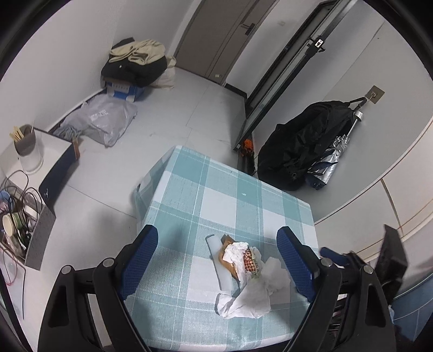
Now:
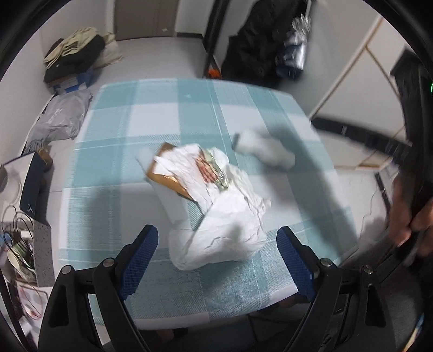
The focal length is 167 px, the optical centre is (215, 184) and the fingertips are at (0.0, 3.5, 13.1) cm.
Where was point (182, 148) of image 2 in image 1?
[238, 244]
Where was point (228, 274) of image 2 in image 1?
[243, 325]
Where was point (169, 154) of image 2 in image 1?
[231, 246]
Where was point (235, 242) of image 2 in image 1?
[253, 308]
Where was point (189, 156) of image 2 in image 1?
[241, 251]
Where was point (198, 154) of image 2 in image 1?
[246, 251]
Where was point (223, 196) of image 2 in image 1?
[253, 280]
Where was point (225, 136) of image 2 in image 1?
[261, 237]
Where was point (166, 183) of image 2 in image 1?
[227, 266]
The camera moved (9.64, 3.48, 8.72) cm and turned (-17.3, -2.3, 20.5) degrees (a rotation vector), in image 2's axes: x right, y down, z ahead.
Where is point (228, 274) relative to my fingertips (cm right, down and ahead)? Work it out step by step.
Match in image 1: (243, 325)
Lens distortion: too large to triangulate
Depth ≈ 13.7 cm
Right of the camera ≈ 1.2 cm
Down from the camera ≈ 8.3 cm
Offset = (right, down, depth) − fingertips = (1.2, 8.3, 13.7) − (0.0, 3.5, 13.1) = (1.2, 4.8, 0.6) cm
Between the fingers? no
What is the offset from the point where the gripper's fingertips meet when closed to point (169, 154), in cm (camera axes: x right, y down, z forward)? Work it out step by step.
Match in image 1: (231, 246)
Lens distortion: small
Corrected for the turn = (231, 246) rotated by (17.3, 2.3, -20.5) degrees = (248, 184)
Disparity in x = 248 − 169 = 79 px
Pixels from centre = 248 − 215 = 33 px
Depth = (focal length × move right − pixels from centre × move ahead) / disparity = (167 × 9.64 − 33 × 8.72) / 79 = (1609.88 − 287.76) / 79 = 1322.12 / 79 = 16.7 cm
Right of the camera ≈ -4.9 cm
Down from the camera ≈ -3.2 cm
Offset = (right, down, depth) − fingertips = (-4.9, -3.2, 16.7) − (0.0, 3.5, 13.1) = (-4.9, -6.7, 3.6) cm
Between the fingers? no
